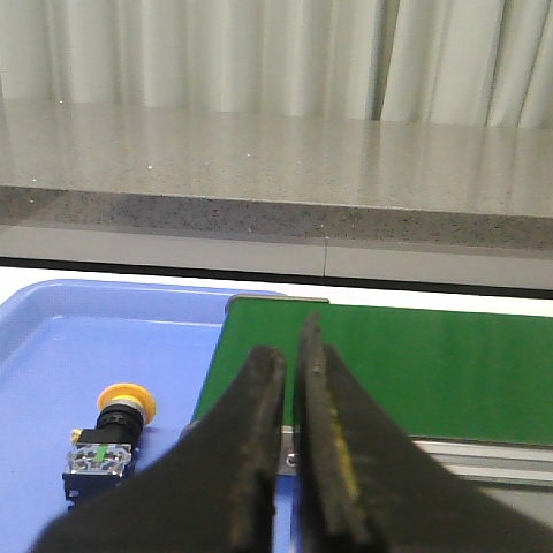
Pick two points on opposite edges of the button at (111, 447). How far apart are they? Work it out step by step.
True size ≈ 4.3 cm
Opposite edges: (72, 433), (136, 457)
Size in the image = √((136 − 72)² + (457 − 433)²) = 68 px
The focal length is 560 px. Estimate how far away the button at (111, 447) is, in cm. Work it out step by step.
Distance = focal length × true size ÷ size in the image = 560 × 4.3 ÷ 68 = 35.4 cm
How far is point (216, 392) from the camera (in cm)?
34.2
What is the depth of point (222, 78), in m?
1.174
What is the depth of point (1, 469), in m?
0.354
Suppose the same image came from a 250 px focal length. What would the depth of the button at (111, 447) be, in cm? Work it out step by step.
Distance = focal length × true size ÷ size in the image = 250 × 4.3 ÷ 68 = 15.8 cm
